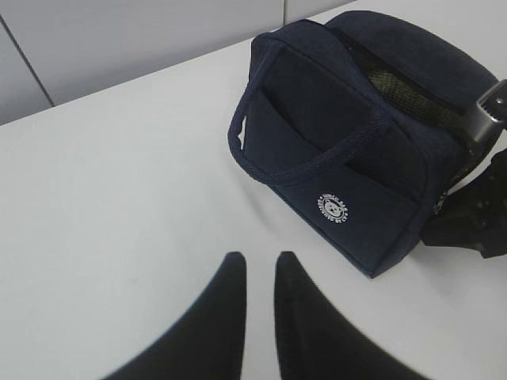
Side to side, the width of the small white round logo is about 34 mm.
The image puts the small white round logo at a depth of 380 mm.
